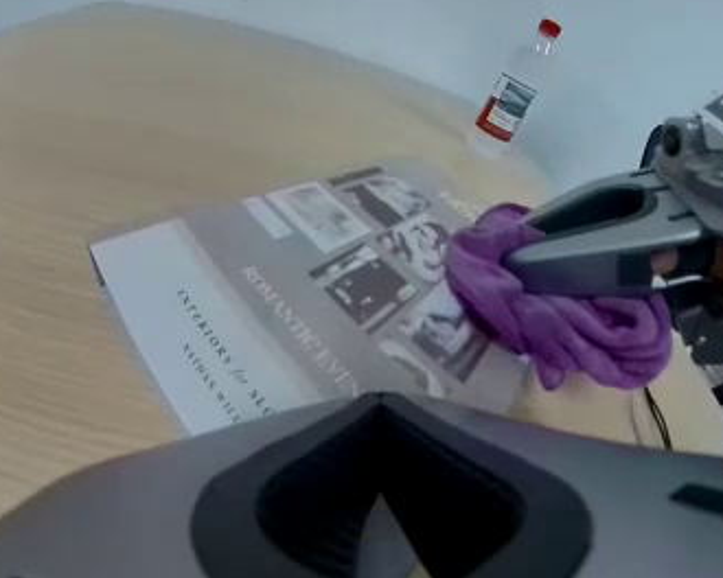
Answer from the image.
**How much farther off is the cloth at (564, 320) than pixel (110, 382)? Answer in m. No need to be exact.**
0.04 meters

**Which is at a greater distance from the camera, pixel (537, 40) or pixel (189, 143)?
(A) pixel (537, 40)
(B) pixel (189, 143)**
A

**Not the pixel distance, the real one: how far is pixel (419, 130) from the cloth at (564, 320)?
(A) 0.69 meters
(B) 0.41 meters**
B

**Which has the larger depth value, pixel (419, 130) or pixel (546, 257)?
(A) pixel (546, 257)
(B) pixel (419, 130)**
B

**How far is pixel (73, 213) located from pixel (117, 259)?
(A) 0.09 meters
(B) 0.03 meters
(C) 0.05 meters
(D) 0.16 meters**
C

